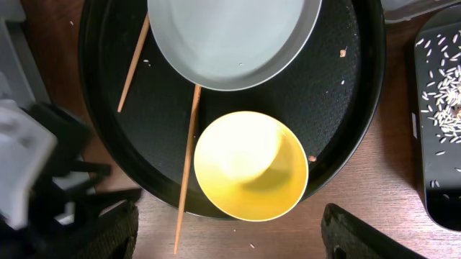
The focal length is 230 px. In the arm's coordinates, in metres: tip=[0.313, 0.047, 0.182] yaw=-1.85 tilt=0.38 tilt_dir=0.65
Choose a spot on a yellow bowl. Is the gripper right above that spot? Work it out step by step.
Yellow bowl: pixel (250, 161)
Going straight down, the gripper lands at: (277, 130)
Error right in the picture ≈ -0.033 m
Error up in the picture ≈ -0.043 m
Picture right, in the arm's axes = (cos(yaw), sin(yaw)) = (cos(-1.85), sin(-1.85)) = (-0.276, -0.961)
Picture up, in the arm's axes = (-sin(yaw), cos(yaw)) = (0.961, -0.276)
Move = error right × picture right + error up × picture up = -0.033 × (-0.276, -0.961) + (-0.043) × (0.961, -0.276) = (-0.032, 0.044) m
New position = tip + move = (0.313, 0.047) + (-0.032, 0.044) = (0.281, 0.091) m
Distance to move = √((-0.032)² + 0.044²) = 0.054 m
Lined up (within 0.02 m)? 0.054 ≥ 0.02, so no
